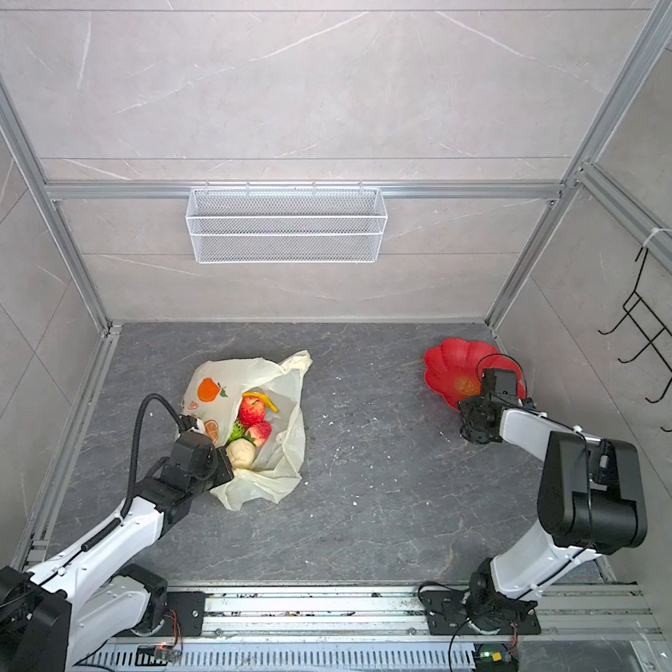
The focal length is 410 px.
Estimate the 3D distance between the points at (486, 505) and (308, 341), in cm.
60.1
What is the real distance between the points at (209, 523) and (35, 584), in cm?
45.3
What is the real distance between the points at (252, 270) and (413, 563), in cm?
80.4
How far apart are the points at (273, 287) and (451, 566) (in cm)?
79.6
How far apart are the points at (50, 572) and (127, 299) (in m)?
0.870
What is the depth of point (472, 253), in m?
1.087
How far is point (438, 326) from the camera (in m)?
1.225
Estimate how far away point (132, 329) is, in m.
1.222
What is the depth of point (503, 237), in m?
1.047
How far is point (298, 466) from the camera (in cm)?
89.8
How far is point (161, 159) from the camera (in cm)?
89.1
